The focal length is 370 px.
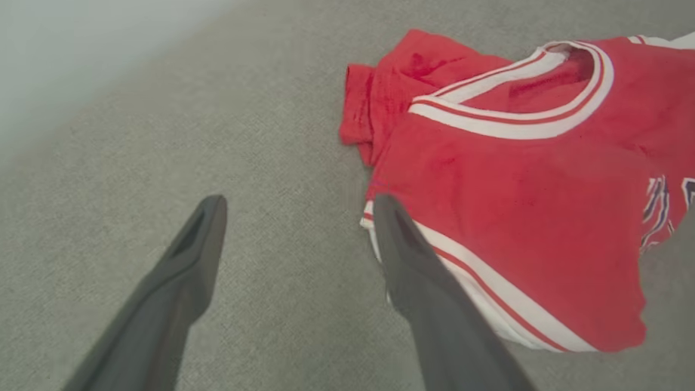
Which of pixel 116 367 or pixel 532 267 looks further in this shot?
pixel 532 267

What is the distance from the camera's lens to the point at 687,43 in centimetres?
28.6

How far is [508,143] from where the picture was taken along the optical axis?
0.234m

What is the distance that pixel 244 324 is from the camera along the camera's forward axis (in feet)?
0.746

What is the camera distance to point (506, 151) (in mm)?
232

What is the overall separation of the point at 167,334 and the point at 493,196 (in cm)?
19.4

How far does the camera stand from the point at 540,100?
0.829ft

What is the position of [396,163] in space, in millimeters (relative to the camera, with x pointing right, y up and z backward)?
(30, 20, -235)

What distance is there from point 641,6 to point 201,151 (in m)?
0.436

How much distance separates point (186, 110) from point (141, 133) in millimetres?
42

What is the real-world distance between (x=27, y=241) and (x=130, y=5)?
335 millimetres

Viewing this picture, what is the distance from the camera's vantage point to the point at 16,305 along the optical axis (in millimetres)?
232

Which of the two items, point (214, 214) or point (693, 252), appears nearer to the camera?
point (214, 214)

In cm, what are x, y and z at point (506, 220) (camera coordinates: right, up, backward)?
(8.8, -1.3, -21.5)

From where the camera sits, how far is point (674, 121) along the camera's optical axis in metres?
0.249

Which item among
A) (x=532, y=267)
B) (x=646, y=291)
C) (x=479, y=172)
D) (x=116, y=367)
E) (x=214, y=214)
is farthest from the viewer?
(x=646, y=291)

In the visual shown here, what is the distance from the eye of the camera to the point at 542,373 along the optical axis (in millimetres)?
228
